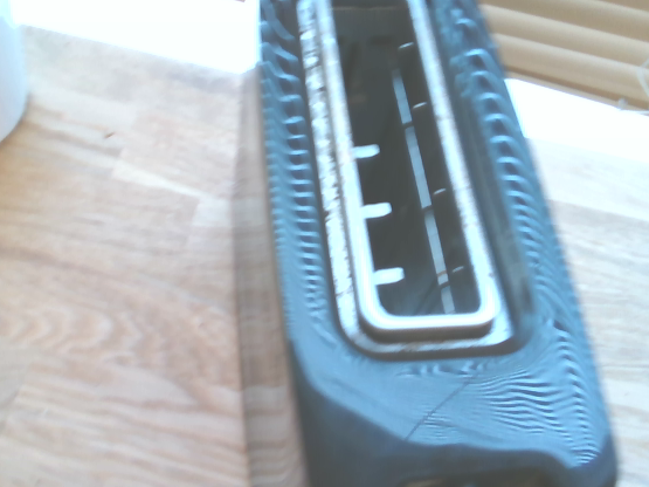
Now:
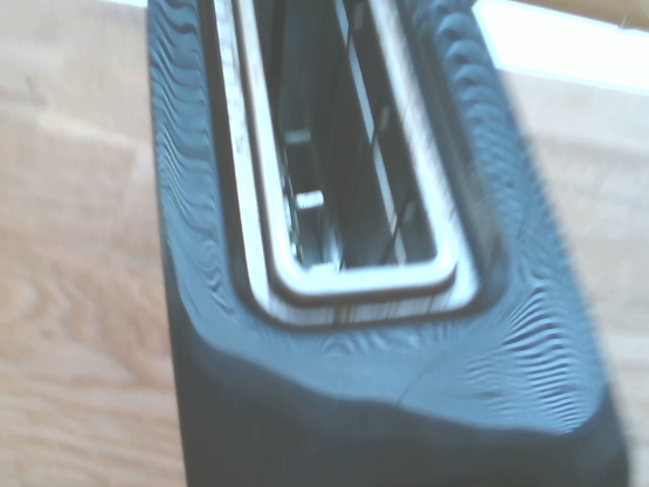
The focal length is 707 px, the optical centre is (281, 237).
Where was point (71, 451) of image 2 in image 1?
[142, 462]
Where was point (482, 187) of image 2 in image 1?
[515, 253]
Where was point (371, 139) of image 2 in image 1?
[424, 207]
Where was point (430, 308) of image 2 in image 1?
[474, 343]
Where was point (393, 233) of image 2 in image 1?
[441, 284]
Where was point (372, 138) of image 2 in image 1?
[426, 207]
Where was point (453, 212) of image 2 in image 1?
[494, 272]
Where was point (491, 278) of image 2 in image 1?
[521, 323]
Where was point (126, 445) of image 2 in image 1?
[189, 459]
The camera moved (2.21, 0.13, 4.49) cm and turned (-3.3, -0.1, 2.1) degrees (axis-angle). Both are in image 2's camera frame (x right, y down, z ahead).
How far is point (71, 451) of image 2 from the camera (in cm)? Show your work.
Match in image 1: (142, 462)
Lens distortion: small
Without the rotation = (142, 462) rotated by (3.3, 0.1, -2.1) degrees = (153, 423)
Shift in x = 153 − 71 = 82 px
Pixels from centre = 153 − 281 = -128 px
Depth = (focal length × move right − pixels from centre × move ahead) ÷ shift = (707 × 2.21 − (-128) × 4.49) ÷ 82 = (1562.47 − (-574.72)) ÷ 82 = 2137.19 ÷ 82 = 26.1 cm
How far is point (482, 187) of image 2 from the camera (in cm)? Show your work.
Match in image 1: (515, 253)
Lens distortion: small
Without the rotation = (515, 253) rotated by (3.3, 0.1, -2.1) degrees = (516, 204)
Shift in x = 516 − 482 = 34 px
Pixels from centre = 516 − 281 = 235 px
Depth = (focal length × move right − pixels from centre × move ahead) ÷ shift = (707 × 2.21 − 235 × 4.49) ÷ 34 = (1562.47 − 1055.15) ÷ 34 = 507.32 ÷ 34 = 14.9 cm
